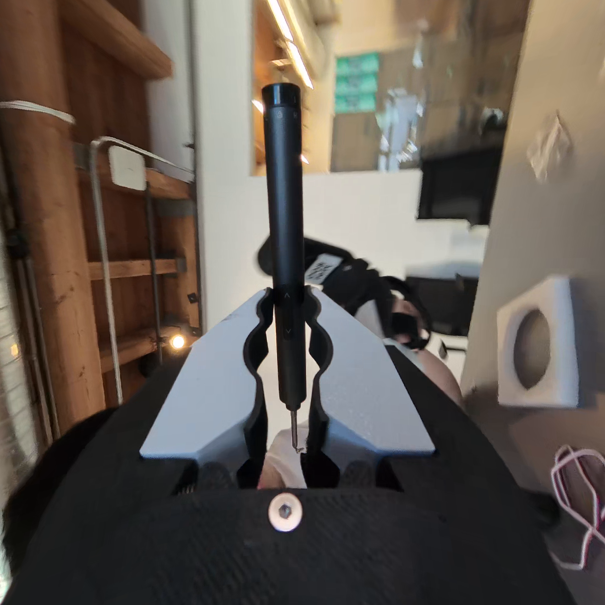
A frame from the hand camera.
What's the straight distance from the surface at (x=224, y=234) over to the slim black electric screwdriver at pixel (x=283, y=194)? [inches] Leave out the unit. 110.2
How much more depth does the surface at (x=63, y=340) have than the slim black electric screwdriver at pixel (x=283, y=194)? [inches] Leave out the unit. 56.9
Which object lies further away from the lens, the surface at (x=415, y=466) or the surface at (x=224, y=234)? surface at (x=224, y=234)
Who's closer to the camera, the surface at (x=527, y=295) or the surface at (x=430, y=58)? surface at (x=527, y=295)
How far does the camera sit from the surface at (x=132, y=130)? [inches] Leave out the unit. 100.5
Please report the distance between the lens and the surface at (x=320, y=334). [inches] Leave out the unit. 4.0
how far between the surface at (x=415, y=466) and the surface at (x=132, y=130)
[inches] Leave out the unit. 130.9
